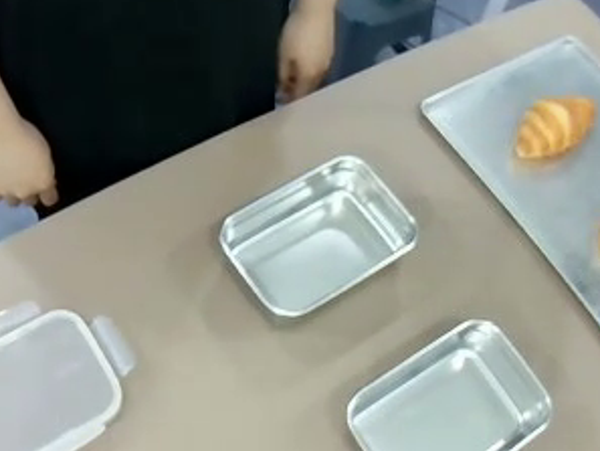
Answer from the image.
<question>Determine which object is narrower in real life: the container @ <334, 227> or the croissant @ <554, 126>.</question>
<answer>The croissant</answer>
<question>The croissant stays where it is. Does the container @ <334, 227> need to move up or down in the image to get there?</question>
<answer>Up</answer>
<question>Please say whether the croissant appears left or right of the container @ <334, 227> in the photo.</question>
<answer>Right</answer>
